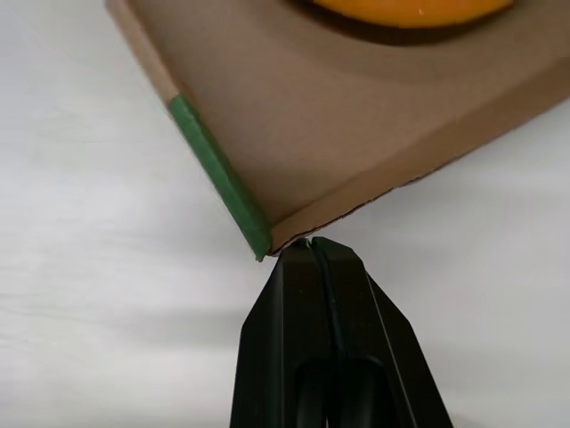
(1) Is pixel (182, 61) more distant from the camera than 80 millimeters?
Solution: yes
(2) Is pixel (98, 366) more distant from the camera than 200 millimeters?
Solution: no
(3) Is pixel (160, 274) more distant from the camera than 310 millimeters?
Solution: no
